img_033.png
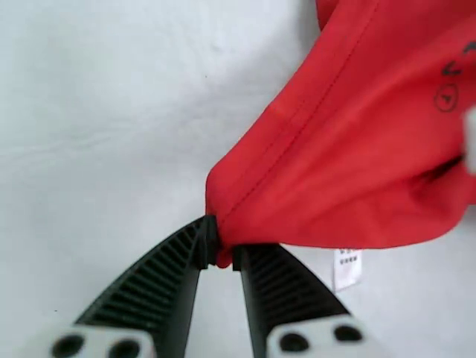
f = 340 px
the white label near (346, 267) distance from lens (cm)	20.5
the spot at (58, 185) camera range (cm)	23.9
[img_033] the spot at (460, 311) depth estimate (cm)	19.4
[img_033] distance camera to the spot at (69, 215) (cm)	24.0
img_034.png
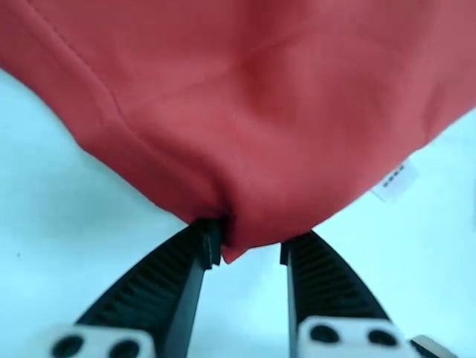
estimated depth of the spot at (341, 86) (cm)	12.6
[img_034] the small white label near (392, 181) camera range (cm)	13.0
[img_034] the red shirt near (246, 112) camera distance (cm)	12.3
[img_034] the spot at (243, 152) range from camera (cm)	12.3
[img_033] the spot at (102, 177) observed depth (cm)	23.1
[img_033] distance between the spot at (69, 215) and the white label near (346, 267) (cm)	19.1
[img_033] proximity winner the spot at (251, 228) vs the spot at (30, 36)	spot at (251, 228)
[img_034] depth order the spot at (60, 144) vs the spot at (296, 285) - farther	spot at (60, 144)
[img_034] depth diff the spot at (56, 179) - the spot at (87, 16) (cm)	2.0
